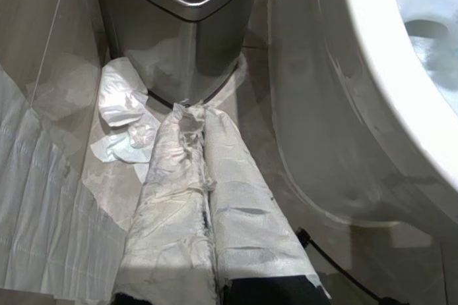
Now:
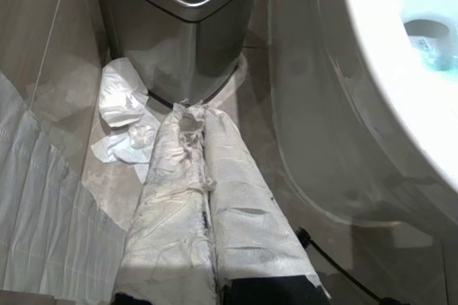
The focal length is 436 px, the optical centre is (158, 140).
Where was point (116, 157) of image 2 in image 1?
[116, 157]
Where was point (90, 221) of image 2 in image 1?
[90, 220]
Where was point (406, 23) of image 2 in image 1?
[407, 23]
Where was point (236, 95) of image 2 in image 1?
[236, 94]
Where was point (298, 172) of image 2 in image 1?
[298, 172]
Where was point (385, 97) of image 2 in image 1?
[385, 96]
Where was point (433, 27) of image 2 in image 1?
[432, 27]
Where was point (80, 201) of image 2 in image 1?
[80, 201]
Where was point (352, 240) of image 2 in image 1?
[351, 240]
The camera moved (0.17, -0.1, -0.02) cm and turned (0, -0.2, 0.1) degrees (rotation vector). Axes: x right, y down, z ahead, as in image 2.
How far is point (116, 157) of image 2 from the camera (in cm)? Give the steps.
Same point in image 1: (116, 157)
Lens distortion: small
Corrected for the turn = (116, 157) rotated by (0, 0.2, -0.1) degrees = (118, 157)
Parallax in x = 118 - 116 = 2 px, too small to triangulate
Estimated depth ≈ 75.2 cm
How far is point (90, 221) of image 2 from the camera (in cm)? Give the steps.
Same point in image 1: (90, 220)
Lens distortion: small
Corrected for the turn = (90, 220) rotated by (0, 0.2, -0.1) degrees = (92, 220)
Parallax in x = 92 - 90 = 2 px, too small to triangulate
Estimated depth ≈ 41.7 cm
